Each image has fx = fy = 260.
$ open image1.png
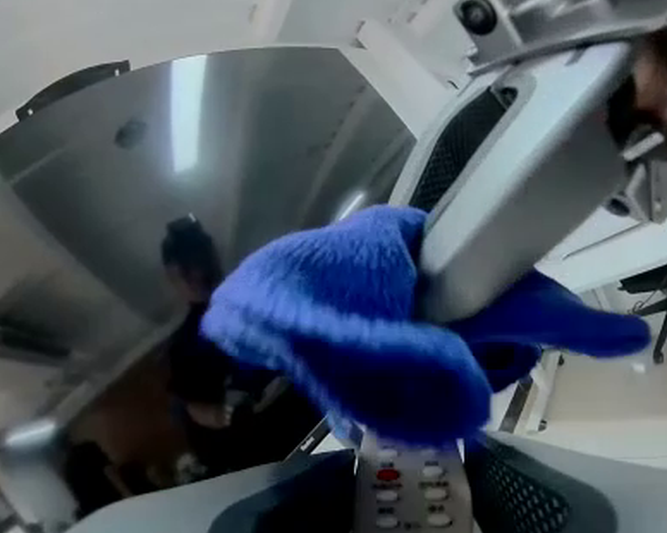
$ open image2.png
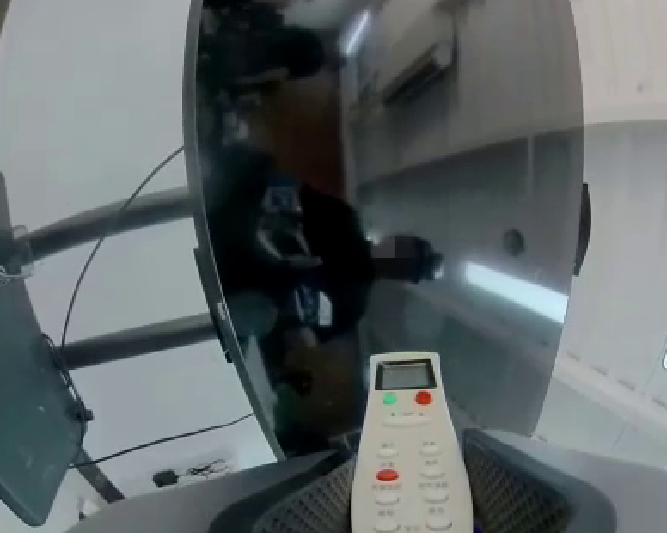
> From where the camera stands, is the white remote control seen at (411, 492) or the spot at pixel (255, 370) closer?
The white remote control seen at (411, 492) is closer to the camera.
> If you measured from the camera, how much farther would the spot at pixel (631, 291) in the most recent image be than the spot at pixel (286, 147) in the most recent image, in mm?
Roughly 569 mm farther from the camera.
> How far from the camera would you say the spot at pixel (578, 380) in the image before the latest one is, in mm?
Roughly 947 mm from the viewpoint.
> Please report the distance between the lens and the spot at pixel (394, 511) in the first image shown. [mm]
About 55 mm from the camera.
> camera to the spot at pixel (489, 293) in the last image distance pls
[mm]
Looks like 391 mm.
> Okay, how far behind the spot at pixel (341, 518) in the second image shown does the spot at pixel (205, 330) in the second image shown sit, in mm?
353 mm farther.
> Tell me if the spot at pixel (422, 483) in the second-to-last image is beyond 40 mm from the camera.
Yes
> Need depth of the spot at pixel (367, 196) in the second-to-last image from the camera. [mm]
Close to 487 mm.
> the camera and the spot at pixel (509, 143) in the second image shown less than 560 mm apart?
Yes
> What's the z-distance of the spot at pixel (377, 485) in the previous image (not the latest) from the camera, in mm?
Estimated at 63 mm.
